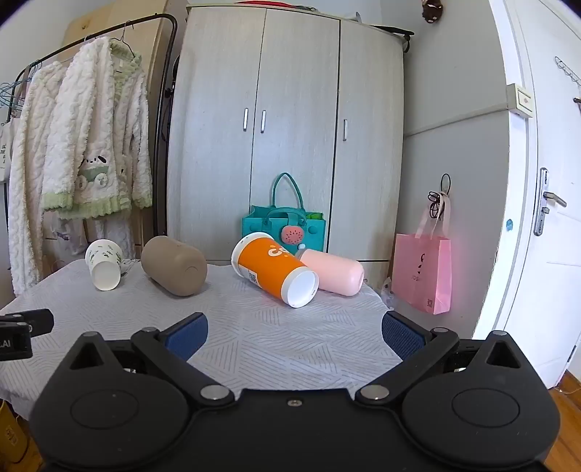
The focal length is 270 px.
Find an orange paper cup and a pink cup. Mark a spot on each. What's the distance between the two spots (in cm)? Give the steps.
Orange paper cup: at (259, 259), depth: about 41.4 cm
Pink cup: at (341, 276), depth: about 43.0 cm
Difference across the image: about 13.3 cm
Depth difference = 43.0 - 41.4 = 1.6 cm
Distance = sqrt(difference across the image^2 + depth difference^2) = sqrt(13.3^2 + 1.6^2) = 13.4 cm
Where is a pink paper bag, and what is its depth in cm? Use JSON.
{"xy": [422, 257], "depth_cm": 95.0}
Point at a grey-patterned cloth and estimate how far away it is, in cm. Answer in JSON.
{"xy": [263, 343], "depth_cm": 29.2}
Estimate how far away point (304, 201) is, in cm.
115.6
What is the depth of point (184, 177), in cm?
102.9
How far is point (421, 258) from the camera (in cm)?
95.6
